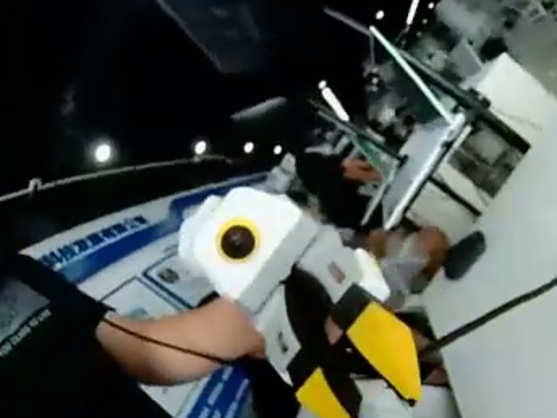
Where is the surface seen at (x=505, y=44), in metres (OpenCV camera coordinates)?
(3.132, -2.730, 3.963)

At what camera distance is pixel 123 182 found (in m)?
2.799

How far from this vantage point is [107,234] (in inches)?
90.11

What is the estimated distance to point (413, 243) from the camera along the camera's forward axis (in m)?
1.520

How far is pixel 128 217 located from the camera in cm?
259.1

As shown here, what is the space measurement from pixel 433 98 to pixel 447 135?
2.92 inches

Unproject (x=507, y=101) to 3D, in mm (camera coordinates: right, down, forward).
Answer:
(1202, -669, 1538)

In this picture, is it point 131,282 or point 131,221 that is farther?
point 131,221

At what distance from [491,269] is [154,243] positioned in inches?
96.20

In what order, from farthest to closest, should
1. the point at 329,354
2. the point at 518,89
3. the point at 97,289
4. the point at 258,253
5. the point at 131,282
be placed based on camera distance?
the point at 131,282 → the point at 97,289 → the point at 518,89 → the point at 258,253 → the point at 329,354

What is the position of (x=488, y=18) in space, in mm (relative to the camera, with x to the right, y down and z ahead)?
(2837, -3139, 3976)

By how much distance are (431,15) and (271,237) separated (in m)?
5.644

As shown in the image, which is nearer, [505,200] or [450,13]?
[505,200]

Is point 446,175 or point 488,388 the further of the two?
point 446,175

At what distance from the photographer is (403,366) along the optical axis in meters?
0.121

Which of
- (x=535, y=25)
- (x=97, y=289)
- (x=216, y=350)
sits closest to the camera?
(x=216, y=350)

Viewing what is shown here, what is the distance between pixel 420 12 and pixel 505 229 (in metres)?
5.376

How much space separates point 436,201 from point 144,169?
2537 millimetres

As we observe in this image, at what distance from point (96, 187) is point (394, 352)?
9.322ft

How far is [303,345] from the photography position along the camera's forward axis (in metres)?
0.174

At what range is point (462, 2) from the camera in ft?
13.282

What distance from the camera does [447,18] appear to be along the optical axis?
426.9 cm

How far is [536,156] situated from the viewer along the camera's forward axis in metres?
0.478
